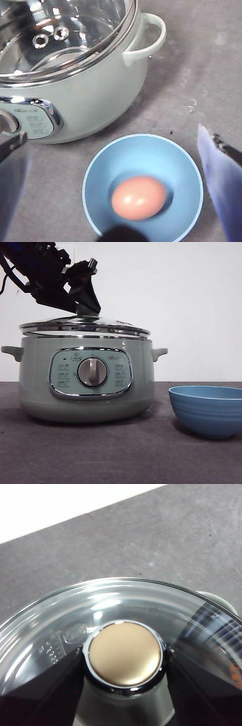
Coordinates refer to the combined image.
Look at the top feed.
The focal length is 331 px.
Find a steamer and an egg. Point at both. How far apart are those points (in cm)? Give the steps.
Steamer: pixel (96, 92), depth ~ 36.4 cm
Egg: pixel (138, 198), depth ~ 34.1 cm
Offset across the image ~ 11.7 cm
Depth offset = 36.4 - 34.1 = 2.3 cm
Straight-line distance = sqrt(offset across the image**2 + depth offset**2) = sqrt(11.7**2 + 2.3**2) = 11.9 cm
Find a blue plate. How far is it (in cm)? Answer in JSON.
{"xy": [181, 184], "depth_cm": 36.2}
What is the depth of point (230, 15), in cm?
55.7
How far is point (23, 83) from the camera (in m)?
0.33
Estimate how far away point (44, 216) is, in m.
0.38
